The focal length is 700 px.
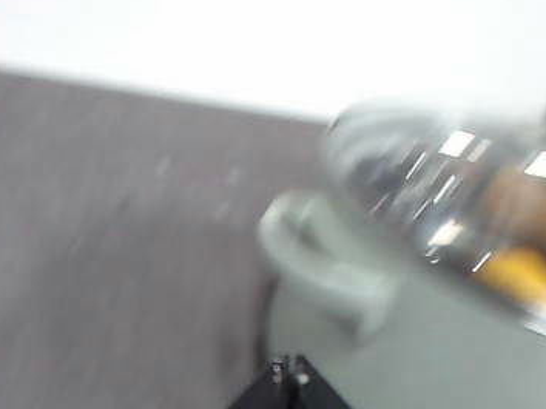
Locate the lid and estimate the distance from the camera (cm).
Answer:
(525, 196), 41.5 cm

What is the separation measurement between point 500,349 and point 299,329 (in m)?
0.10

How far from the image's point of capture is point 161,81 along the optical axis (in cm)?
79.5

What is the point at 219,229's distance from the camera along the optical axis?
1.800 feet

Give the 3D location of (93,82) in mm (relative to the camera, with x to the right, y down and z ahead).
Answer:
(-197, -134, 784)

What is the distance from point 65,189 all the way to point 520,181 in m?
0.34

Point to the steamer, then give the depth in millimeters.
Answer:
[446,375], 262 millimeters

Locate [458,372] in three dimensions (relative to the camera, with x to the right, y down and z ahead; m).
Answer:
(0.070, 0.063, 0.259)

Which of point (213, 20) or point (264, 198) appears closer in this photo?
point (264, 198)

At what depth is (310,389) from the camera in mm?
113

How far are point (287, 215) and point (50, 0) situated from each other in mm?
526

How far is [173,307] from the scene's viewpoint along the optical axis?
1.444ft

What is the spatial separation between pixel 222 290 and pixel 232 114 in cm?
37.2

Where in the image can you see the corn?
(522,272)

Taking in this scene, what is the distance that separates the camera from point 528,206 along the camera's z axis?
41.3 centimetres

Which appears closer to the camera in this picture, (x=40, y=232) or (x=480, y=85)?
(x=40, y=232)

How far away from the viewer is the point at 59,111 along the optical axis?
70.2cm

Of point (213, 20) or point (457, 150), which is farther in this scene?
point (213, 20)

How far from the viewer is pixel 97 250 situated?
0.48m

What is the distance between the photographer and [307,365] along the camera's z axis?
0.13 metres
